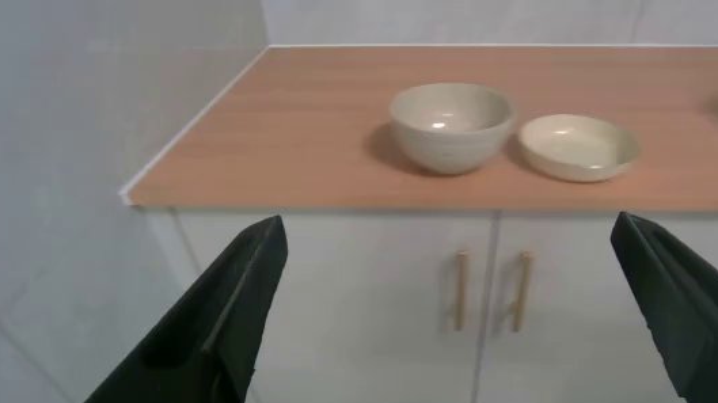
<question>Express the location of the handle relative to the camera as a 3D vector in mm, with the axes being x right, y down, z forward.</question>
<answer>128, 11, 522</answer>
